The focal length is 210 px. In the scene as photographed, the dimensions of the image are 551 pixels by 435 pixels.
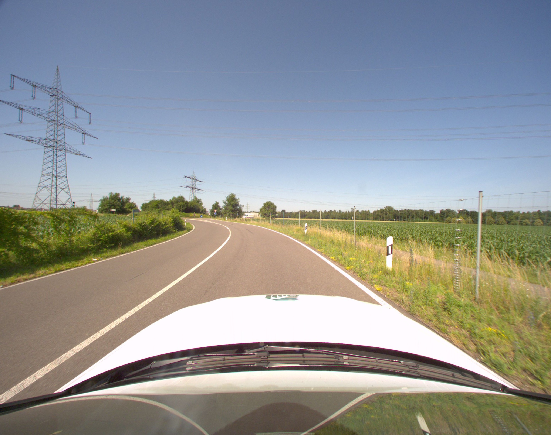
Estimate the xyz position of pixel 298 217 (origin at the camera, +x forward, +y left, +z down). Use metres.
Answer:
(18.97, -1.81, 0.11)

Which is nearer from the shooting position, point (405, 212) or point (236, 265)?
point (405, 212)

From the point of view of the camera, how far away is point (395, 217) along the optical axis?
613 centimetres

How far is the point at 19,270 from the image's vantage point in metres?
6.56

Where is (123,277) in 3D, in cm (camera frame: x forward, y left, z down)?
(574, 435, 167)

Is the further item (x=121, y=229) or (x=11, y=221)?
(x=121, y=229)

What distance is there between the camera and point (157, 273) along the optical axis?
6.02 m

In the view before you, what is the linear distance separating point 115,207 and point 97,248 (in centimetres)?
8734

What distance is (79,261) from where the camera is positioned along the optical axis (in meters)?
7.93

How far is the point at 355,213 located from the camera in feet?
29.0

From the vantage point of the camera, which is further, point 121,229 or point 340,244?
point 121,229

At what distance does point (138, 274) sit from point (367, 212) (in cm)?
782

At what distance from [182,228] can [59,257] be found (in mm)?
16256

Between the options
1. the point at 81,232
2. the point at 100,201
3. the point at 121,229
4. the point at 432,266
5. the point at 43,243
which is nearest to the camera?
the point at 432,266

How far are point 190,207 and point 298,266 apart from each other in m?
75.3

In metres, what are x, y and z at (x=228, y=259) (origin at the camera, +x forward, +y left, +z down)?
(7.56, 1.85, 1.57)

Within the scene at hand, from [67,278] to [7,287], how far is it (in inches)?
40.9

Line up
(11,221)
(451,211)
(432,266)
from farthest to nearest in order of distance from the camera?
1. (11,221)
2. (432,266)
3. (451,211)

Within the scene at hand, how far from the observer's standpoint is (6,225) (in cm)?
651

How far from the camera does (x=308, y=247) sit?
1004cm

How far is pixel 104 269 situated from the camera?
22.2 ft

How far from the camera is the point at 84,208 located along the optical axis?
5417cm

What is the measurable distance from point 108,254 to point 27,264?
96.5 inches
